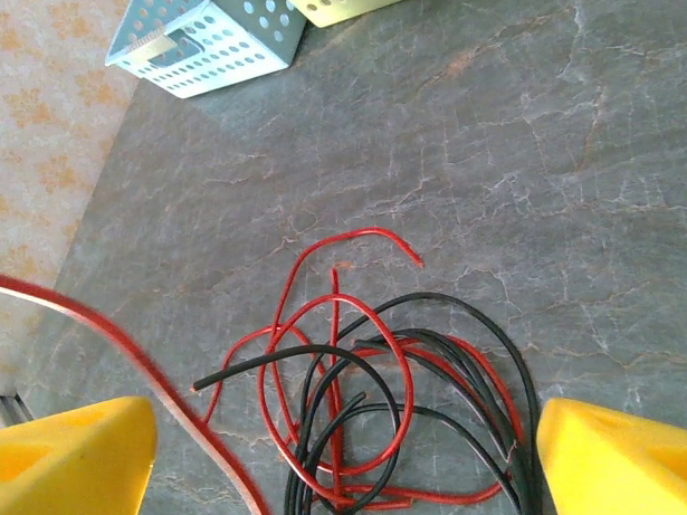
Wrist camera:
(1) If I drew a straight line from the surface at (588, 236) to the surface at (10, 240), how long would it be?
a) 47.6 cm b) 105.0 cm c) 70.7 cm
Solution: c)
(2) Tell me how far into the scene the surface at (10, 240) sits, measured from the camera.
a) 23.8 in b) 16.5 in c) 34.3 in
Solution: a)
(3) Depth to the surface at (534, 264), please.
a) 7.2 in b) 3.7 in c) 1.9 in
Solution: a)
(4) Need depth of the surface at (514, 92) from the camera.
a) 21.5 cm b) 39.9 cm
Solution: a)
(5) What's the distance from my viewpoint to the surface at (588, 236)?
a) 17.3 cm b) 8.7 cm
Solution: a)
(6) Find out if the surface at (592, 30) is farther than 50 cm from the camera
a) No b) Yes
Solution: a)
